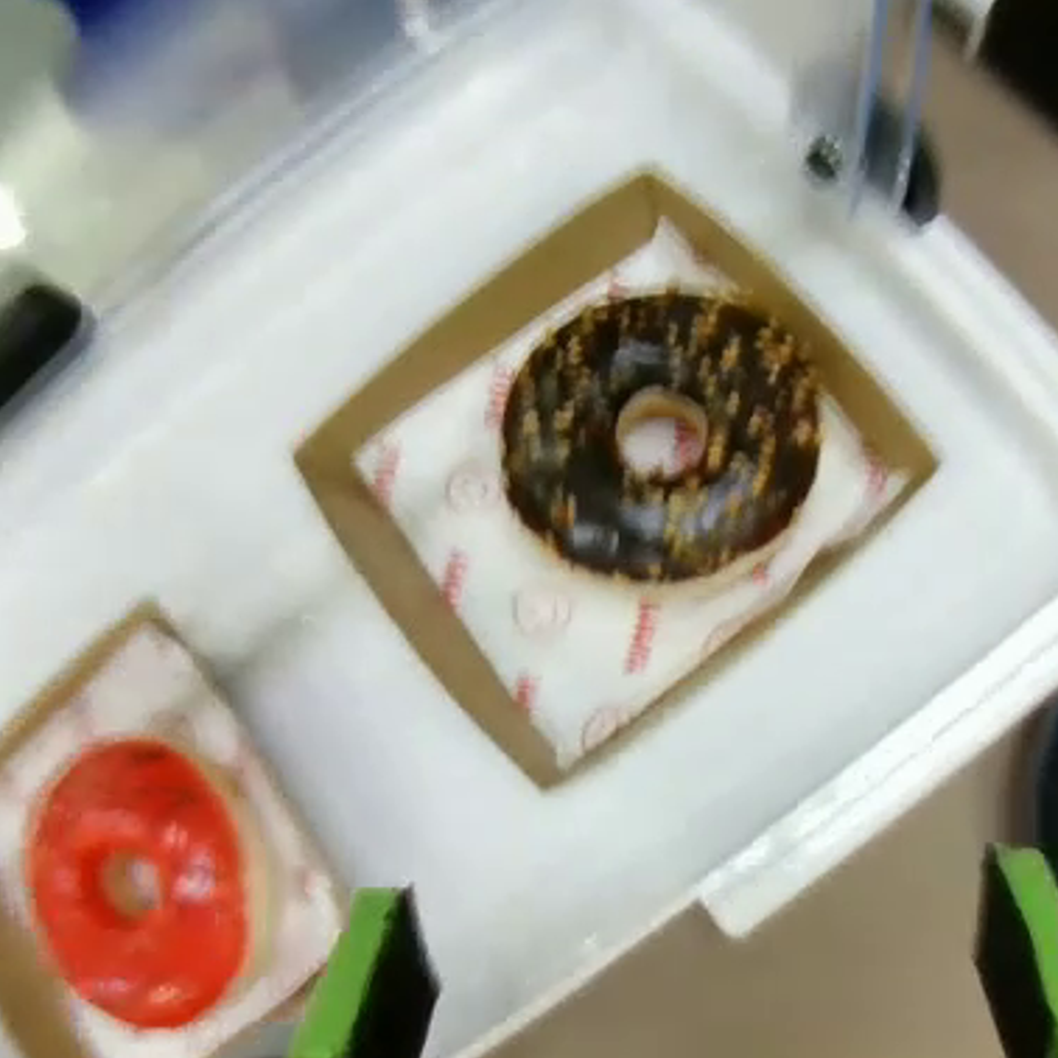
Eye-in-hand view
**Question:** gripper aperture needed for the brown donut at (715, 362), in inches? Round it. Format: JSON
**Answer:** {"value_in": 4}

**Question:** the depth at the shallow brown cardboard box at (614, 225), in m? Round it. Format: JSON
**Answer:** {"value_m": 0.30}

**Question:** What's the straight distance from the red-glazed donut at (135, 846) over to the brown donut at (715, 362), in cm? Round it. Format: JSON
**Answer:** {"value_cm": 23}

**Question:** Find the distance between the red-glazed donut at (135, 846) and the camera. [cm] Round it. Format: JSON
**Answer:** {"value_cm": 28}

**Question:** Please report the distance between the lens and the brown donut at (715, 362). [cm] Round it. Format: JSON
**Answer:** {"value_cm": 28}

